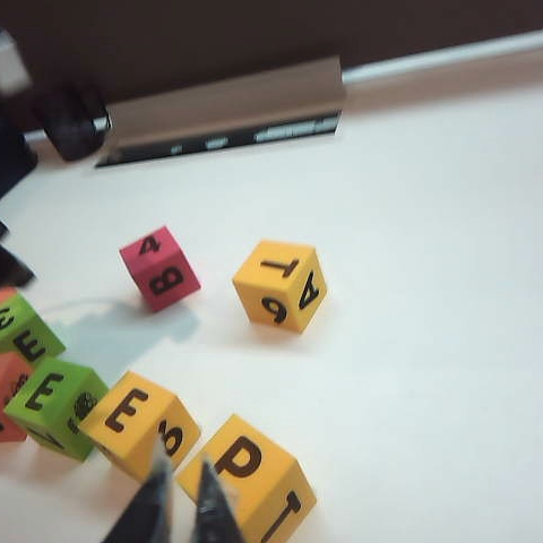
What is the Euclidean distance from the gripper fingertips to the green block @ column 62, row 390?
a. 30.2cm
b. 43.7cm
a
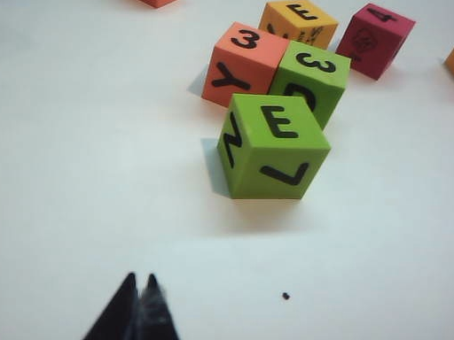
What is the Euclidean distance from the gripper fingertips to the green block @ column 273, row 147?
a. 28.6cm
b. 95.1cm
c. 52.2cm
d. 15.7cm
d
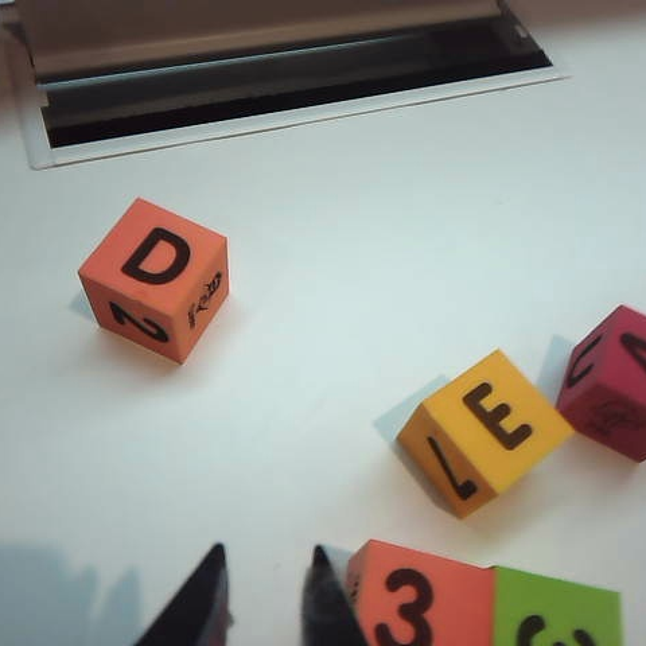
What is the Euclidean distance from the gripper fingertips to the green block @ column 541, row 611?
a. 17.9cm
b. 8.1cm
a
